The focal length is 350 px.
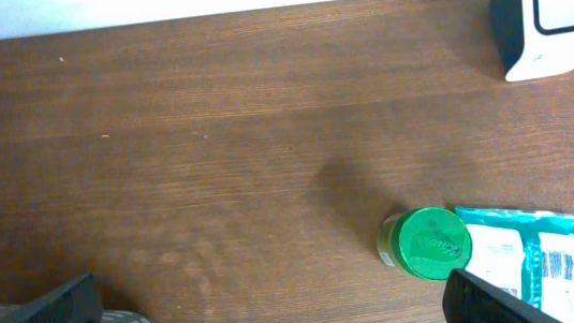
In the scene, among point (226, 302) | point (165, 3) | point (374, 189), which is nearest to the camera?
point (226, 302)

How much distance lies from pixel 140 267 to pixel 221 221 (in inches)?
4.24

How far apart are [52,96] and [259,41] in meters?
0.282

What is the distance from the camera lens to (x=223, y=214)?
408 millimetres

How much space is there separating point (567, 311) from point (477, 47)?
31.7cm

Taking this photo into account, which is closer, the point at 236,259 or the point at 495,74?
the point at 236,259

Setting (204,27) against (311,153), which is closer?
(311,153)

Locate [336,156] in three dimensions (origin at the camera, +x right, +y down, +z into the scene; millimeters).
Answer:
(59, -6, 422)

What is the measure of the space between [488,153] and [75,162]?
1.655 feet

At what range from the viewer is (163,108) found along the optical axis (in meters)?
0.440

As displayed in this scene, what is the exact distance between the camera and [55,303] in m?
0.073

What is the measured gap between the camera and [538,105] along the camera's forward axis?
1.422 feet

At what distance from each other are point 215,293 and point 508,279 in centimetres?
31.4

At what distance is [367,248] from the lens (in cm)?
39.7

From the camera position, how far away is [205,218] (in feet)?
1.334

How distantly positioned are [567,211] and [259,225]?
35.2 centimetres

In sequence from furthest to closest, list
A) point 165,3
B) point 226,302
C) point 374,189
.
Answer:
point 165,3
point 374,189
point 226,302

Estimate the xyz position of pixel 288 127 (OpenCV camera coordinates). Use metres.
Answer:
(0.001, -0.042, 0.432)

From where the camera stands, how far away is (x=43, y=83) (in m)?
0.451

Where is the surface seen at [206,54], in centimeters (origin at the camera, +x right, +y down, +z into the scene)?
(-10.6, -14.1, 45.6)

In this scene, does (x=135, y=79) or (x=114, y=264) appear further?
(x=135, y=79)

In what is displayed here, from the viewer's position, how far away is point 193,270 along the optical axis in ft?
1.289

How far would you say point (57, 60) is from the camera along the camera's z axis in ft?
1.504
